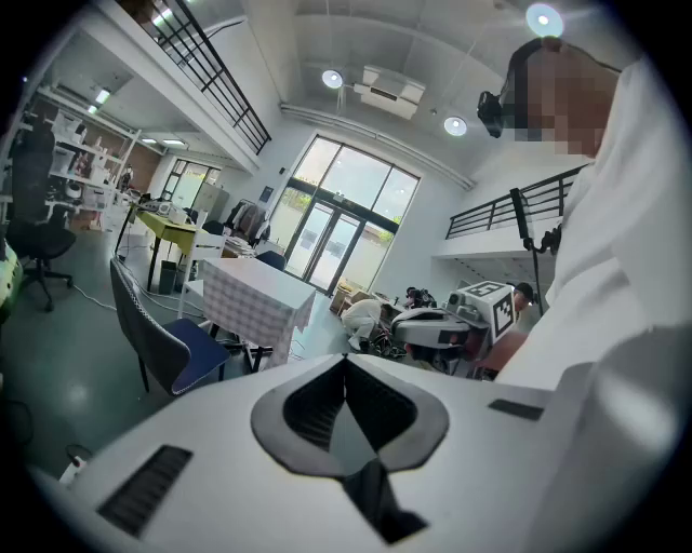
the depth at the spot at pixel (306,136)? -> 13.0 feet
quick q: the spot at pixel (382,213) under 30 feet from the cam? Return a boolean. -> true
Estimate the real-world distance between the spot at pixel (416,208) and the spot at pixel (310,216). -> 9.7 feet
